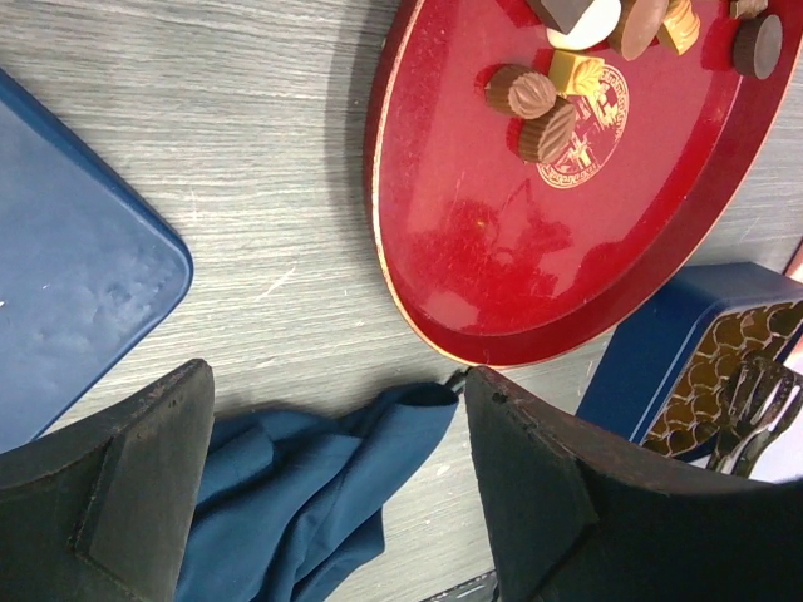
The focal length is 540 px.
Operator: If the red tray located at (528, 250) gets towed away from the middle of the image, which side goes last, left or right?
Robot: left
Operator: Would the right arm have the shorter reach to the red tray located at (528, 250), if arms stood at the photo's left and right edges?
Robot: yes
